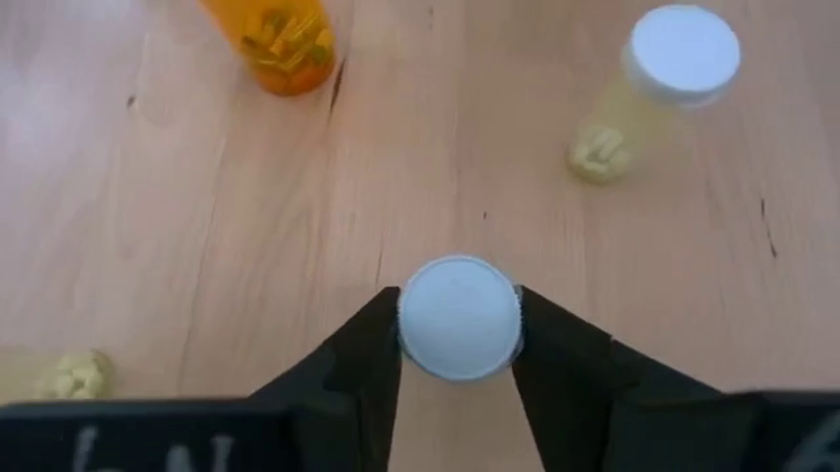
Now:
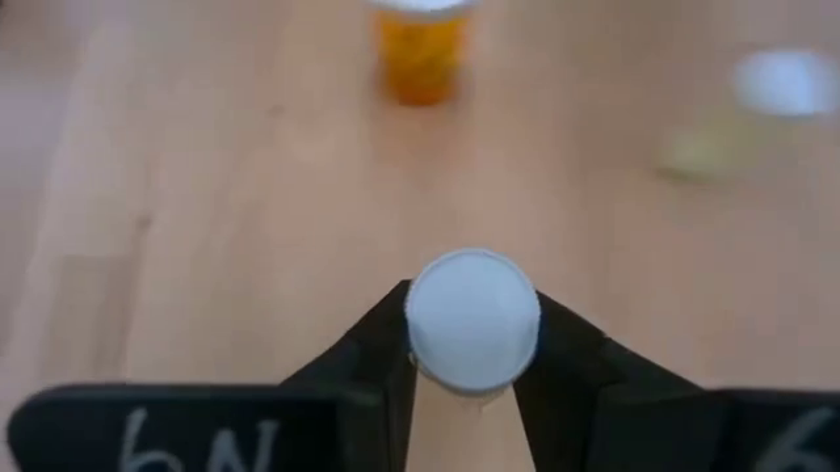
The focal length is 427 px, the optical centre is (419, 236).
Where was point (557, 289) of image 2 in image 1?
hidden
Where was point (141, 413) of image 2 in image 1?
on the gripper
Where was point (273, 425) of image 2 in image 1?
on the gripper
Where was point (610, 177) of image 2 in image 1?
[501, 173]
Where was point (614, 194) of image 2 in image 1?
[503, 193]
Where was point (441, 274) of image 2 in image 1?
moved
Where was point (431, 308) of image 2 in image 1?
moved
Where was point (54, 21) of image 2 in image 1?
out of view
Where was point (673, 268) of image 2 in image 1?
[565, 281]
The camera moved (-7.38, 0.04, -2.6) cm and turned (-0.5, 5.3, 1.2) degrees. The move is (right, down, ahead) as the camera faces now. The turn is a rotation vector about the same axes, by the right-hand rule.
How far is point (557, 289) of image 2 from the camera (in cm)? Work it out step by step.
Same point in image 1: hidden, so can't triangulate
Estimated depth ~ 18.4 cm
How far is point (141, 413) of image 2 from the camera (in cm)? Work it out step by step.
Same point in image 1: it moves with the camera, so can't triangulate
Estimated depth ~ 3.5 cm
